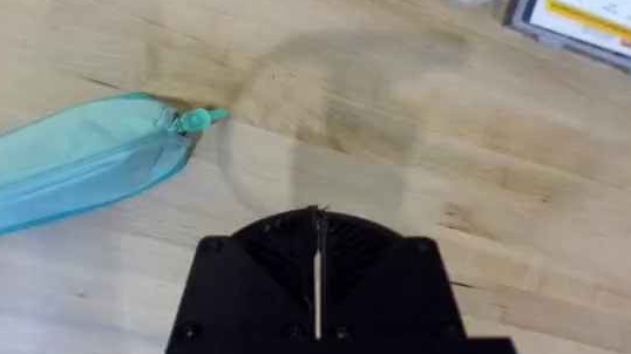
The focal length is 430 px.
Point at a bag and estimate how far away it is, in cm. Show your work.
Pixel: (99, 151)
Edges: (60, 112), (92, 209)
Apparent size = sqrt((92 - 60)**2 + (209 - 112)**2) = 102 px
True size ~ 8.2 cm
Distance from the camera = focal length * true size / apparent size = 430 * 8.2 / 102 = 34.6 cm
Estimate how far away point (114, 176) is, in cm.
33.3
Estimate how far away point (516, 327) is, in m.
0.489
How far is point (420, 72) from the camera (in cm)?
41.4
